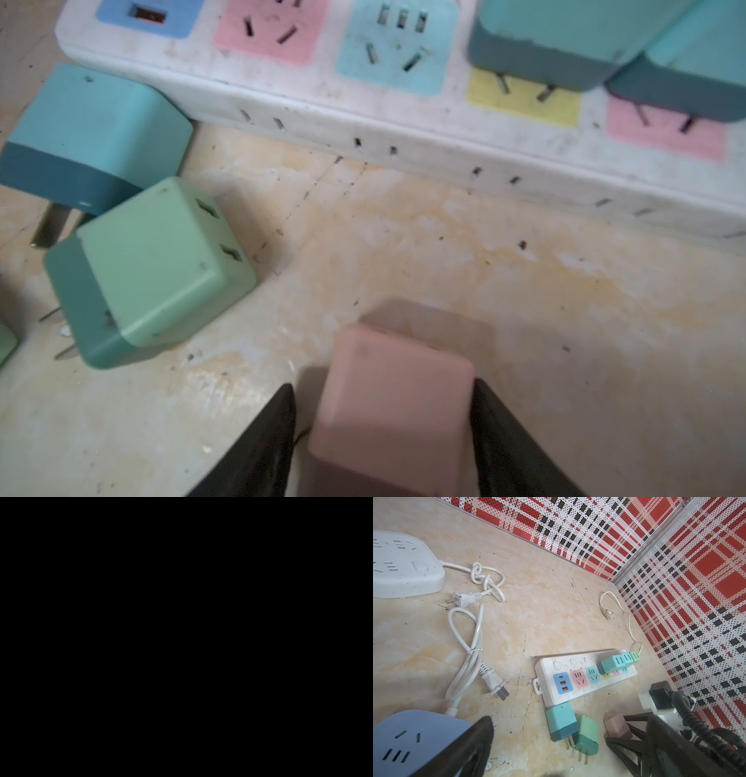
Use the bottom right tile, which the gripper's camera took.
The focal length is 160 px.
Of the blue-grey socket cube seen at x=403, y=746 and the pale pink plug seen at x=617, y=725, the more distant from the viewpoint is the pale pink plug.
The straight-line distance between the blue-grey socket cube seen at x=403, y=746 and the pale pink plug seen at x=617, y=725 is 11.9 in.
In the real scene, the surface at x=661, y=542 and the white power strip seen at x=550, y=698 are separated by 34.5 in, point to point.
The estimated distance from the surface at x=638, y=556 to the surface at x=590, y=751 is 34.4 in.
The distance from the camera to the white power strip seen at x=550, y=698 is 10.1 in.
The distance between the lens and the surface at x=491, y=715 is 8.8 in.
